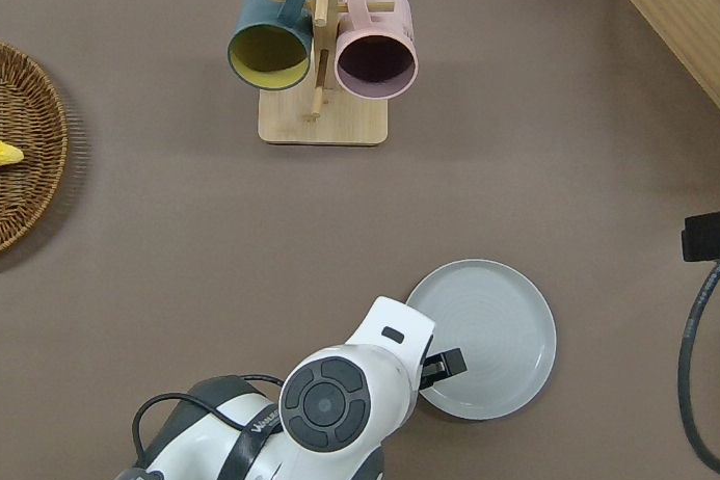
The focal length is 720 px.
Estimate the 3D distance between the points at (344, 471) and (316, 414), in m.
0.056
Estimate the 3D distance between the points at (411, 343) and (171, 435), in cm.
23.0
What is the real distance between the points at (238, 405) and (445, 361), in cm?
24.8
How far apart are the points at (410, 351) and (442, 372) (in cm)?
10.5
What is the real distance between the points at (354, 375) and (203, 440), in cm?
14.2
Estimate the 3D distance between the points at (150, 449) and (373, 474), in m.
0.177
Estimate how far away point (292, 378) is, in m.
0.549
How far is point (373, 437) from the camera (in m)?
0.556
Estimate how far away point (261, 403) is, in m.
0.618
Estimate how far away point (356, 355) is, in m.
0.567
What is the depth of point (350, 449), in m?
0.532
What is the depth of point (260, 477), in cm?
57.1
